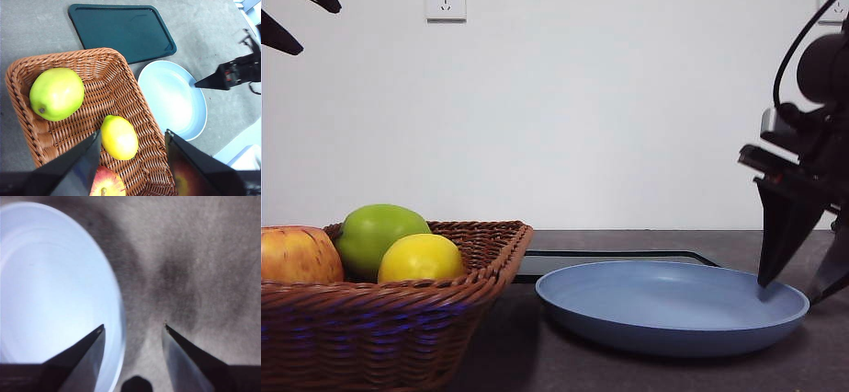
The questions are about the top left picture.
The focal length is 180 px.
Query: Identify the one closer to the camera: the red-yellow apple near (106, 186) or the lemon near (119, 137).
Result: The red-yellow apple.
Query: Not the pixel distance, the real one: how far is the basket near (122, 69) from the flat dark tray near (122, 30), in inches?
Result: About 6.3 inches.
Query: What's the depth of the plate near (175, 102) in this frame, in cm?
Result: About 46.8 centimetres.
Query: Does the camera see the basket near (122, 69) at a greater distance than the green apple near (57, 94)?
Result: Yes.
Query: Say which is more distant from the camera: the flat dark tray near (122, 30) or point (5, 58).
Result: The flat dark tray near (122, 30).
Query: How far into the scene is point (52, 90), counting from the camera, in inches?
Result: About 9.9 inches.
